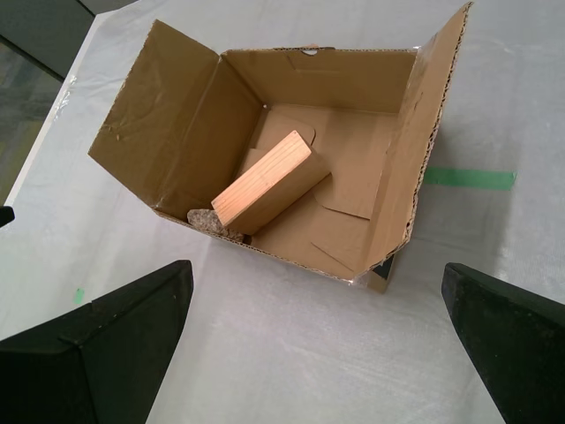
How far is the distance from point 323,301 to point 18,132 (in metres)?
2.887

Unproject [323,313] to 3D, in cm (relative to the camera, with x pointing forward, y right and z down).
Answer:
(35.4, 3.6, 10.3)

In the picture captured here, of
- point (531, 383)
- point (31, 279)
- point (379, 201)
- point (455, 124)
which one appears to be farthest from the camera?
point (31, 279)

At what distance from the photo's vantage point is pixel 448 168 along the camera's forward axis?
1.141 ft

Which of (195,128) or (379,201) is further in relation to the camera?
(195,128)

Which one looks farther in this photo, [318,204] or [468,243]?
[318,204]

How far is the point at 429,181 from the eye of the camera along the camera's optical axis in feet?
1.153

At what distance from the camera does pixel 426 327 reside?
31.0 centimetres

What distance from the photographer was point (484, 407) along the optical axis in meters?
0.274

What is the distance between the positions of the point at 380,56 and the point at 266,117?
19.8 cm

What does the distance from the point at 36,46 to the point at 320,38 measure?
1848 millimetres

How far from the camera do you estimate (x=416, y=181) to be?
7.83 inches

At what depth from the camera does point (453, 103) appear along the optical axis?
367 millimetres

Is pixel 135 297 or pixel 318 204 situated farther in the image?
pixel 318 204

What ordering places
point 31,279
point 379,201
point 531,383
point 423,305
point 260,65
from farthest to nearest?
point 31,279 → point 260,65 → point 423,305 → point 379,201 → point 531,383

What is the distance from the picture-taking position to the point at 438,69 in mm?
223

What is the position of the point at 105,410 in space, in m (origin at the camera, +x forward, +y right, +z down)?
(0.065, -0.035, 0.038)

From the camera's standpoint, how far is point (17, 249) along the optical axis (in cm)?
62.6

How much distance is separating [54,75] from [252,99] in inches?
77.81

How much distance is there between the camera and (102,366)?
0.064m

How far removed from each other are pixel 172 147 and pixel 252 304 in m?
0.195

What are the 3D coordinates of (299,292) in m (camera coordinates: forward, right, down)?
(0.372, 0.012, 0.086)

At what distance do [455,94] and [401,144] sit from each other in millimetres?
182
